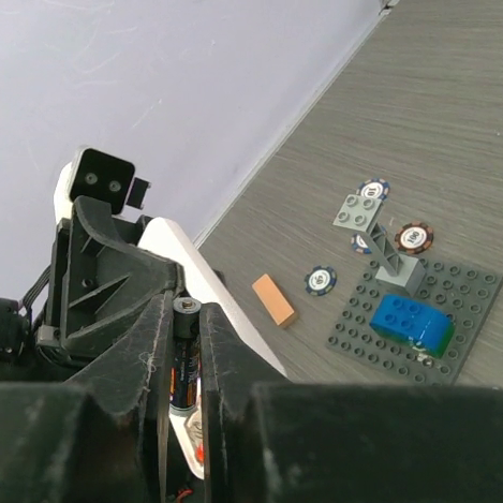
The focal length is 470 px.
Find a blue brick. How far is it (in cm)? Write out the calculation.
Position in the image: (409, 321)
Opposite edges: (405, 342), (421, 302)
Span in pixels = sqrt((421 - 405)^2 + (342 - 302)^2) = 43 px
True span: about 4.0 cm
Depth = focal length * true span / span in pixels = 470 * 4.0 / 43 = 43.7 cm
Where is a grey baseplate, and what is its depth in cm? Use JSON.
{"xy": [468, 295], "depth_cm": 43.1}
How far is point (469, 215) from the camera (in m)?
0.479
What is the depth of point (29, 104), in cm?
58.9
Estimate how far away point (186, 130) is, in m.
0.716
